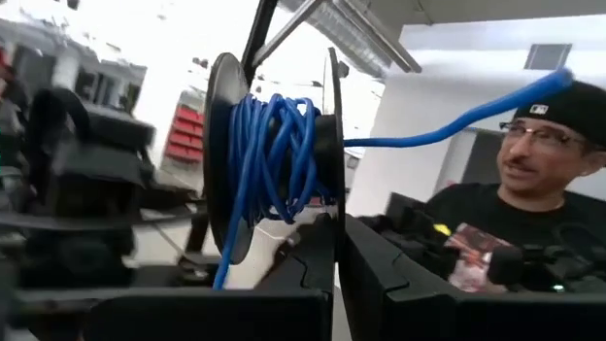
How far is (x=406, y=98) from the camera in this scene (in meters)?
3.586

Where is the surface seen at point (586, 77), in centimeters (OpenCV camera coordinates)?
(235.4, -77.5, 259.9)

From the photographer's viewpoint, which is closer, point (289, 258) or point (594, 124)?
point (289, 258)

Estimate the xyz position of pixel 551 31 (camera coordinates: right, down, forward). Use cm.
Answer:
(219.3, -122.7, 276.3)

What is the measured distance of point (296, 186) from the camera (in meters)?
0.106

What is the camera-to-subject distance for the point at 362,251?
75 millimetres

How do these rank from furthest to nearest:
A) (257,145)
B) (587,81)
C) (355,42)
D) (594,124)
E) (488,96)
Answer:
(355,42) → (488,96) → (587,81) → (594,124) → (257,145)

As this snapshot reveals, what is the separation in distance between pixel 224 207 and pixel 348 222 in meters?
0.041

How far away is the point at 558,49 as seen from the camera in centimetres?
272.1

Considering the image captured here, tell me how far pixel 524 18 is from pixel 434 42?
0.812 m

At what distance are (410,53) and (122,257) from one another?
3876 millimetres

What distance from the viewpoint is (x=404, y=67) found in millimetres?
3576

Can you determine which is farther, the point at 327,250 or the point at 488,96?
the point at 488,96

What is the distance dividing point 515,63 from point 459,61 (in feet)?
1.642

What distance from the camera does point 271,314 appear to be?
35mm

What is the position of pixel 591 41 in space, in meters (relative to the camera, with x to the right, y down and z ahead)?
(2.387, -1.066, 2.589)

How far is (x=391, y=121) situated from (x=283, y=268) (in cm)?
380.1

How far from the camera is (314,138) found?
0.342ft

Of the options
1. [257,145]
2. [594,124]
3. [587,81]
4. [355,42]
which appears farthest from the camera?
[355,42]

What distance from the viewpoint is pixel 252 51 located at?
2.412ft

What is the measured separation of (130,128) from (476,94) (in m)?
3.500

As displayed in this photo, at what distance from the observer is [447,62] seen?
3.323 metres

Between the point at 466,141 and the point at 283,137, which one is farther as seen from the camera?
the point at 466,141
